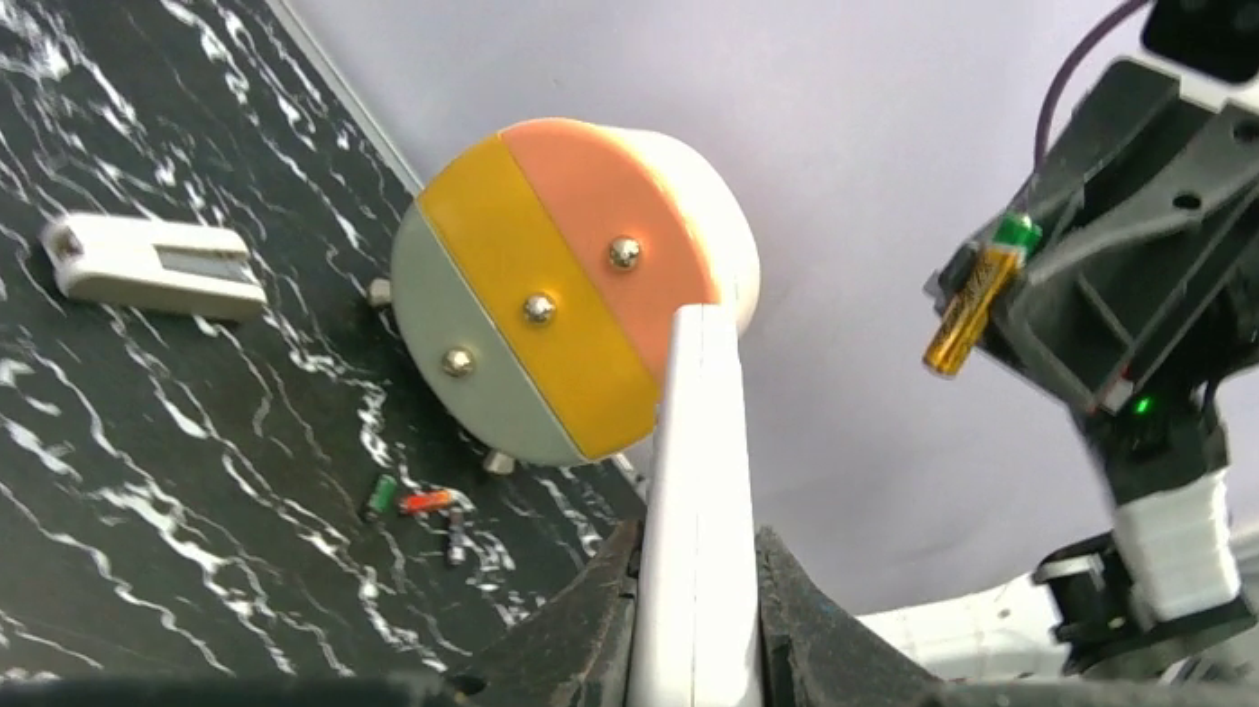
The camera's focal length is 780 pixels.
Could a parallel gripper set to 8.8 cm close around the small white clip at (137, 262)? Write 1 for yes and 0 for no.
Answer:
1
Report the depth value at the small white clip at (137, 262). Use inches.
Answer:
16.3 in
